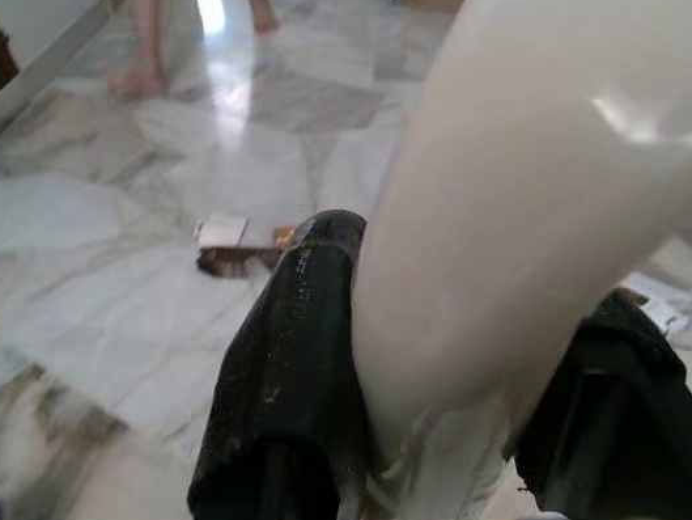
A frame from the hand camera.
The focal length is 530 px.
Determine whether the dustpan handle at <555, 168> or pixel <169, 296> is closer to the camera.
dustpan handle at <555, 168>
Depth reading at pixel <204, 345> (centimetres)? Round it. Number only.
95
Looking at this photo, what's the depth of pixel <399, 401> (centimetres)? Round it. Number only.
6
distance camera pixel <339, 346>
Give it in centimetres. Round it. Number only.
6
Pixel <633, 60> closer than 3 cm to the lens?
No.
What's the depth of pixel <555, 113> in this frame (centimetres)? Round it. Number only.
6
